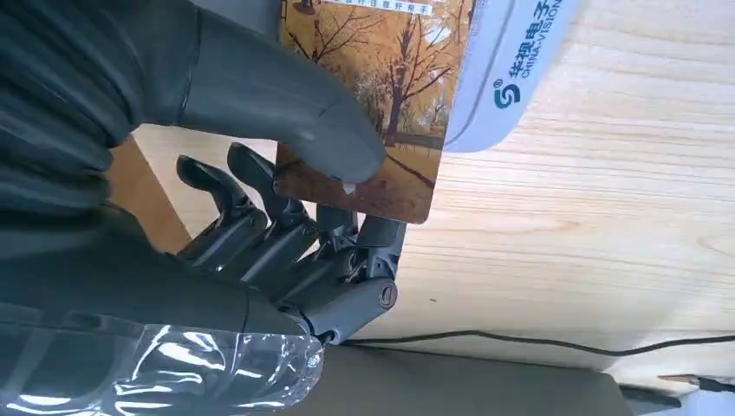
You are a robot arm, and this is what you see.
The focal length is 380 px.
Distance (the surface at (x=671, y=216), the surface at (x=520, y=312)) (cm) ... 15.1
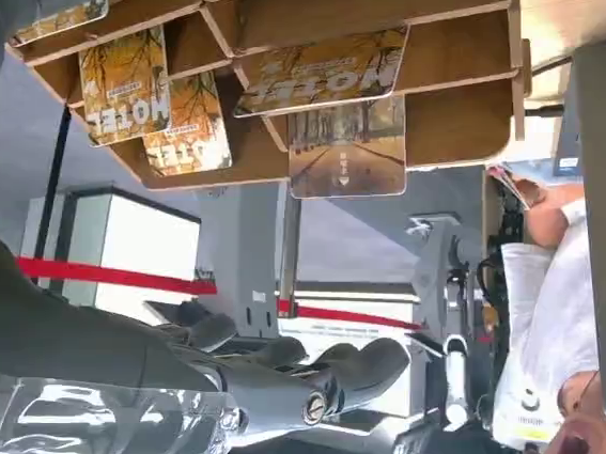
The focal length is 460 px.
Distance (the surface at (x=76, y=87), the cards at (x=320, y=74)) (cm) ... 13.6
